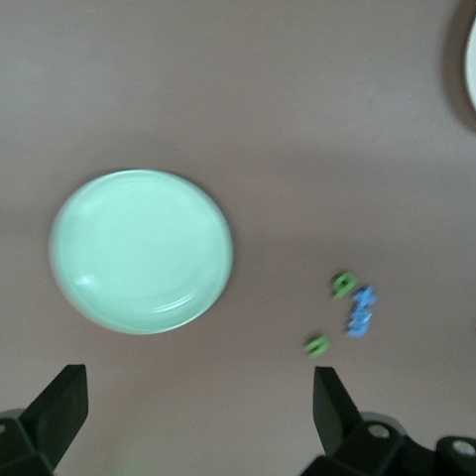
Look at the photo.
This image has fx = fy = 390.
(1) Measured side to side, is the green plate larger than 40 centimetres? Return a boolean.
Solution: false
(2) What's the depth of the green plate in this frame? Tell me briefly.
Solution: In this image, the depth of the green plate is roughly 46.2 centimetres.
